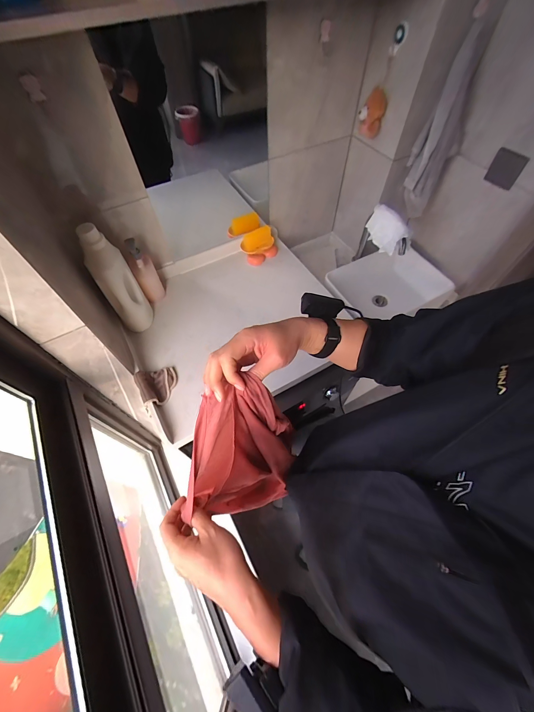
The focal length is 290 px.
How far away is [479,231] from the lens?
3.188ft

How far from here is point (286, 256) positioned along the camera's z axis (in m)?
1.103

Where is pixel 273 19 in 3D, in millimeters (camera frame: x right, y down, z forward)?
(13, -640, 548)

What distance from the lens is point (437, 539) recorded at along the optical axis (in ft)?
0.851

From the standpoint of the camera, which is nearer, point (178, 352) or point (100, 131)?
point (100, 131)

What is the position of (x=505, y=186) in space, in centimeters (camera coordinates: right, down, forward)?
(72.4, -51.5, 87.5)

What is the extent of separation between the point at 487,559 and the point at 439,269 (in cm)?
112.7

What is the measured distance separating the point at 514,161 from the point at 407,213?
0.312m

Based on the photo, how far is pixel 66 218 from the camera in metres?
0.768

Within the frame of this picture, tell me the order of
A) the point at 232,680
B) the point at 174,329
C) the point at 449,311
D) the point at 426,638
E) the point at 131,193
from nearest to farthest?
the point at 426,638 < the point at 232,680 < the point at 449,311 < the point at 131,193 < the point at 174,329

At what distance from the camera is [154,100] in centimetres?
120.5

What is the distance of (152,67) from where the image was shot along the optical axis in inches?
42.73

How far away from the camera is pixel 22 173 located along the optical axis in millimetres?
630

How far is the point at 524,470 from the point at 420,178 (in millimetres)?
1040

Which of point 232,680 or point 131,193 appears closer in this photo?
point 232,680

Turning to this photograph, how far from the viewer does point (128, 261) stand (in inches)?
33.47

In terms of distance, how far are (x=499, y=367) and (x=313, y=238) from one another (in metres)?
1.145

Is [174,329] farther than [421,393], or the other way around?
[174,329]

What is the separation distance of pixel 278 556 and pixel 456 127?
182.1 centimetres

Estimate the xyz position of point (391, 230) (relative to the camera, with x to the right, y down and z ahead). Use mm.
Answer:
(404, -407, 934)

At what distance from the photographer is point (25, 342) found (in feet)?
1.795

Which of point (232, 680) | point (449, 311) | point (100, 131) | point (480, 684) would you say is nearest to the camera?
point (480, 684)

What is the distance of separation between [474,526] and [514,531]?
0.079ft
